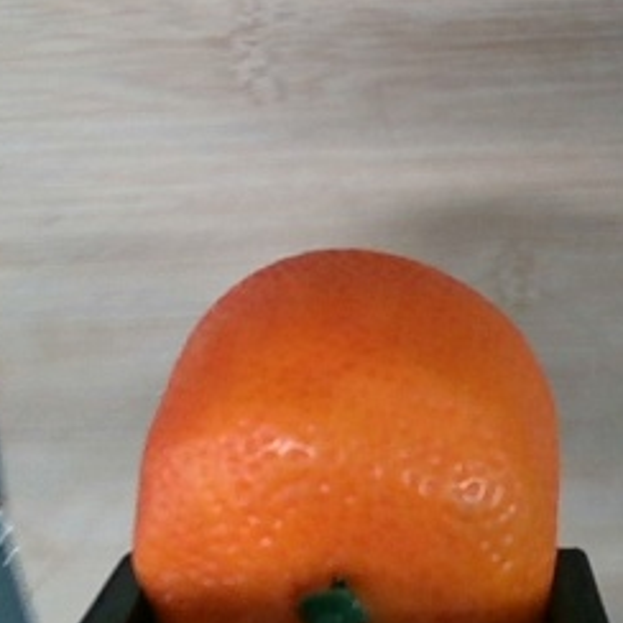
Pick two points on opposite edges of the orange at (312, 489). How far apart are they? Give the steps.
True span ≈ 5.9 cm
Edge pixels: (140, 474), (554, 512)
Apparent span = sqrt((554 - 140)^2 + (512 - 474)^2) = 416 px
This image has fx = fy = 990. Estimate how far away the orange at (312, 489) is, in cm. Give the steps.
Depth = focal length * true span / apparent span = 990 * 5.9 / 416 = 14.0 cm
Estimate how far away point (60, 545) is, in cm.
29.4
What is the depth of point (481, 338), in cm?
15.2
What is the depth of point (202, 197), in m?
0.242
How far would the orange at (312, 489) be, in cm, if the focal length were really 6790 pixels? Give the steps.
Depth = focal length * true span / apparent span = 6790 * 5.9 / 416 = 96.3 cm
